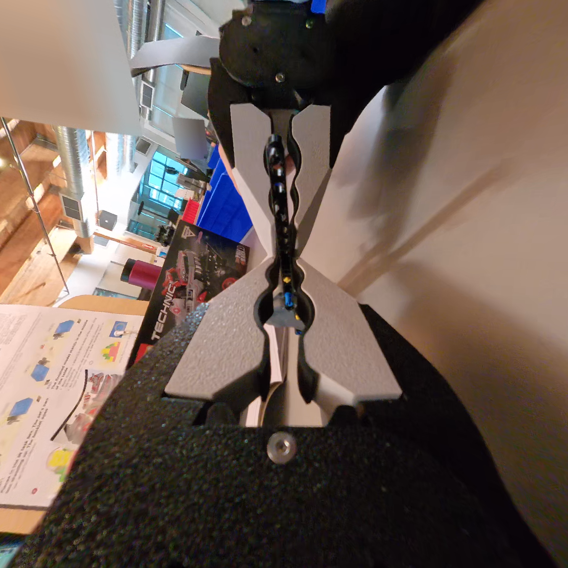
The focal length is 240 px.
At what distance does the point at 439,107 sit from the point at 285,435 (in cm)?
23.3

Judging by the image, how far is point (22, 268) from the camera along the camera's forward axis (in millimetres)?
4355

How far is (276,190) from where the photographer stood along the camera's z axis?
0.116 meters

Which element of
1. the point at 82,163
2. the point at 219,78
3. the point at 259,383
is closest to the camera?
the point at 259,383

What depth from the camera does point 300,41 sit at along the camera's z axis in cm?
15.0

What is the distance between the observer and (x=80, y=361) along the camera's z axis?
0.414 m

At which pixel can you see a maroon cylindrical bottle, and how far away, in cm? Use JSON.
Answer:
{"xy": [141, 273], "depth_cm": 54.7}

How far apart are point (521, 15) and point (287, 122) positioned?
14.8 centimetres

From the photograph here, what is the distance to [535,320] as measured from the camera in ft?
0.318

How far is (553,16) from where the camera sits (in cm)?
12.6

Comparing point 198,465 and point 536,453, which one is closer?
point 198,465

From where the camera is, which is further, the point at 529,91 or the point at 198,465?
the point at 529,91

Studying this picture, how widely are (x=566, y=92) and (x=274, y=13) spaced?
6.48 inches

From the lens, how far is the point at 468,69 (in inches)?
6.42

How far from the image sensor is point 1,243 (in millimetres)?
4159

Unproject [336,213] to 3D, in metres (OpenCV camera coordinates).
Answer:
(0.055, -0.074, 0.250)

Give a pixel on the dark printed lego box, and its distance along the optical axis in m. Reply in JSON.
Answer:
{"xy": [196, 282], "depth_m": 0.399}

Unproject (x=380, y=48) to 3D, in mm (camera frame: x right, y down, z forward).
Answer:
(78, -192, 194)

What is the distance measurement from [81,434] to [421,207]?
0.529 m
